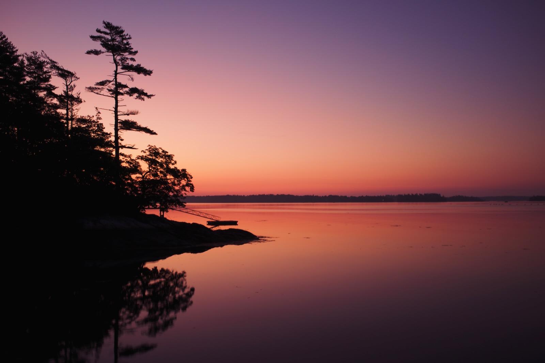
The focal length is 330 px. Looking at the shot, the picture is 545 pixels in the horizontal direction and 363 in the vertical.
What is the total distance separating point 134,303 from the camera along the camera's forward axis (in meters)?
16.9

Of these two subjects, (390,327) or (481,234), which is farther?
(481,234)

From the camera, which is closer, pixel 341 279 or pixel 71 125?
pixel 341 279

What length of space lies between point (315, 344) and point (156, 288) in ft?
38.2

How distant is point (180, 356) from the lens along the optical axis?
440 inches

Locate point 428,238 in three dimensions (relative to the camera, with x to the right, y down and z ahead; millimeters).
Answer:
(21645, 7884, 46250)

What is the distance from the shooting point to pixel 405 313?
51.9ft

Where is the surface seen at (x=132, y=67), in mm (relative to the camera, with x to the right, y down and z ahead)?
(-16498, -13504, 39375)

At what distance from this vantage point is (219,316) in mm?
15539

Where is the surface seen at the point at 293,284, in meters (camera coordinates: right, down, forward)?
(1.36, 6.72, 21.64)

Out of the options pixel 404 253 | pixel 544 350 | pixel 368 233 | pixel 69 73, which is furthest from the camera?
pixel 368 233

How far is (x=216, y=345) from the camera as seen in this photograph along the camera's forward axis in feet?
39.9

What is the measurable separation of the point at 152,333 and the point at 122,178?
105 feet

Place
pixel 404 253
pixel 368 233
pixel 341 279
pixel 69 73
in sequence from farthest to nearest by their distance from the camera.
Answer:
1. pixel 368 233
2. pixel 69 73
3. pixel 404 253
4. pixel 341 279

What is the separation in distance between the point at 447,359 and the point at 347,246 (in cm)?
2895

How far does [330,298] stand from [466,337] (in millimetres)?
7140

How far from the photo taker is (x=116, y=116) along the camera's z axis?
39.8m

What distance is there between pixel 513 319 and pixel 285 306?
1032 cm

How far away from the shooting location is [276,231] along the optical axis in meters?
60.3

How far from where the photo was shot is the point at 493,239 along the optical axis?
1732 inches

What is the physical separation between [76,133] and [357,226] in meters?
52.2

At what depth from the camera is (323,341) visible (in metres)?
12.5

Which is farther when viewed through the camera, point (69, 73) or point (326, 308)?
point (69, 73)
